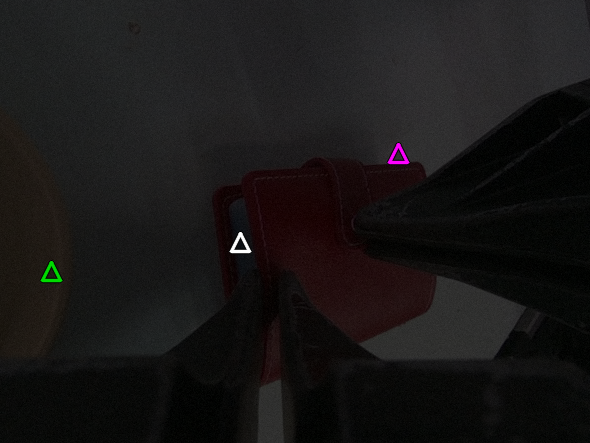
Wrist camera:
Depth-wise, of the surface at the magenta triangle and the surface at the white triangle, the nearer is the surface at the white triangle.
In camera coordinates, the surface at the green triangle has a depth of 8.3 centimeters.
